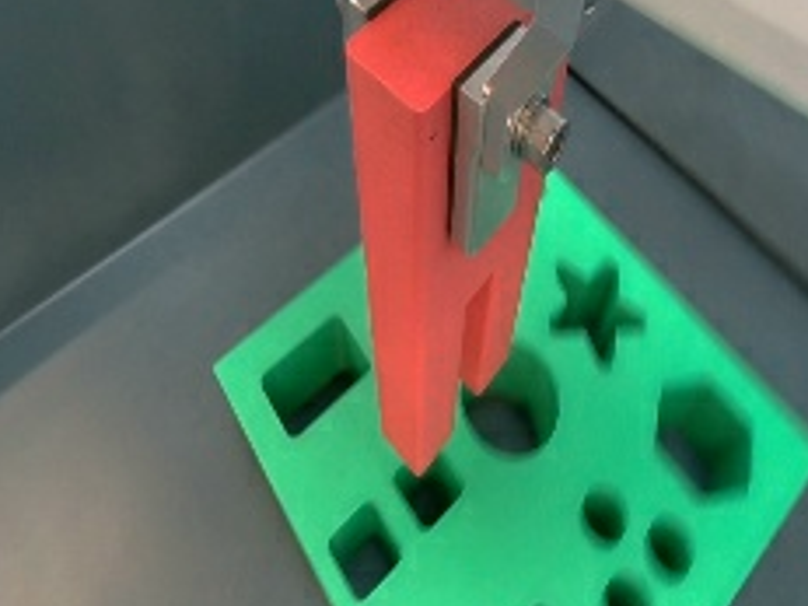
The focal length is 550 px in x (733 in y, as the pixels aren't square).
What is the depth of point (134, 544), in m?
0.305
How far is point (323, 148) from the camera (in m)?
0.437
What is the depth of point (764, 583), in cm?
30.0
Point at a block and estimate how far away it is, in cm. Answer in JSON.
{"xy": [648, 551], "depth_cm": 28.2}
